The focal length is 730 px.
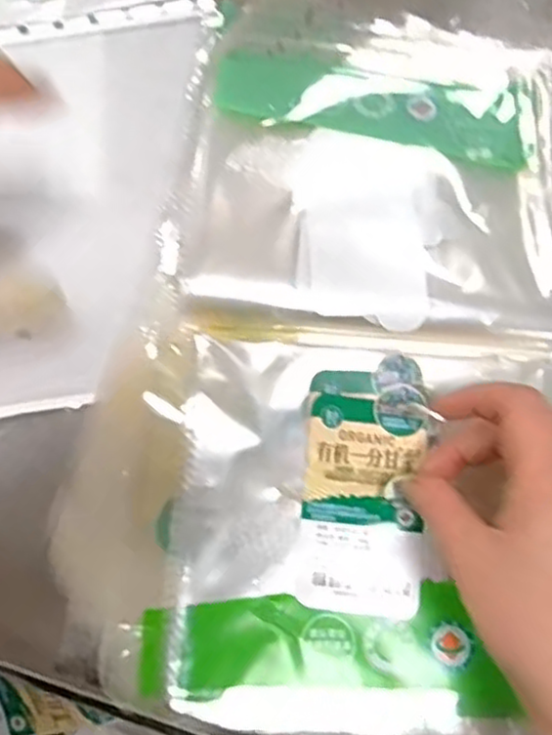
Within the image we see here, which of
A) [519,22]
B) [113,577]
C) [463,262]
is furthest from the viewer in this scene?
[519,22]

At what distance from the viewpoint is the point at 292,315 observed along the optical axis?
37.7cm

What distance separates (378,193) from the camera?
1.292ft

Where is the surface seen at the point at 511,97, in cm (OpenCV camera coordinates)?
(14.2, -16.3, 43.5)

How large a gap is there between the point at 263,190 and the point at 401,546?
0.641 feet

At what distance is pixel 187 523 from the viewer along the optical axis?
0.36 metres

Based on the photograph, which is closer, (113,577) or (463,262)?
(113,577)

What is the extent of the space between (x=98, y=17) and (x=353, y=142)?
17.5 cm

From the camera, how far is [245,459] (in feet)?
1.21

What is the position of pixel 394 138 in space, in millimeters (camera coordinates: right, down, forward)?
(67, -130, 409)

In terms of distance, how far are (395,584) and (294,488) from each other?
6.5 cm

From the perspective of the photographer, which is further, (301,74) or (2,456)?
(301,74)

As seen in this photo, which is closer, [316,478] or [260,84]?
[316,478]

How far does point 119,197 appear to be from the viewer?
1.324 ft

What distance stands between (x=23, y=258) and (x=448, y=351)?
9.34 inches

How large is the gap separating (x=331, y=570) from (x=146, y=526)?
9.2cm

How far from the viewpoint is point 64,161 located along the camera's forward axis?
40.7 centimetres

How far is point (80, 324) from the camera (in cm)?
39.2

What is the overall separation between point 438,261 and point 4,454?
0.24 m

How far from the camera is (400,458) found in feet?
1.23

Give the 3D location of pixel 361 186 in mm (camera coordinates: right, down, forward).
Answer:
(47, -98, 395)

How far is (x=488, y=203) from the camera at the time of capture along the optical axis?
1.316 ft

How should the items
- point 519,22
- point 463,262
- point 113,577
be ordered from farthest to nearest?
1. point 519,22
2. point 463,262
3. point 113,577
